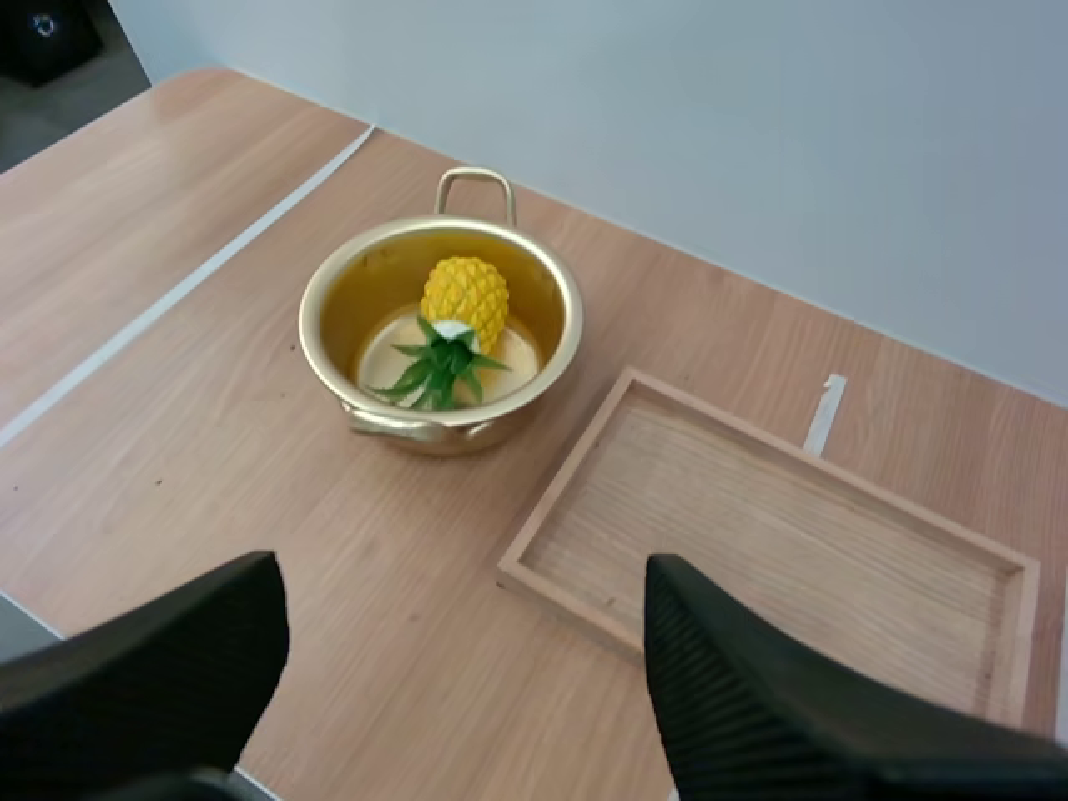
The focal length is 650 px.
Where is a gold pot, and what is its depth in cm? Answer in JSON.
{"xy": [372, 279], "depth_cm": 42.3}
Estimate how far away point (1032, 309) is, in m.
0.414
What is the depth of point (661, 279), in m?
0.501
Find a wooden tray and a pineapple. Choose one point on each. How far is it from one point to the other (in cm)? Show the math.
Wooden tray: pixel (906, 596), depth ≈ 36.0 cm
Pineapple: pixel (464, 292), depth ≈ 40.7 cm
Difference in the image plane ≈ 31.0 cm
Depth difference = 40.7 − 36.0 = 4.7 cm
Distance = √(difference in the image plane² + depth difference²) = √(31.0² + 4.7²) = 31.4 cm
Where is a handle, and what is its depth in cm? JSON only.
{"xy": [476, 174], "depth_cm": 42.2}
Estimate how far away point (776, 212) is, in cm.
45.5
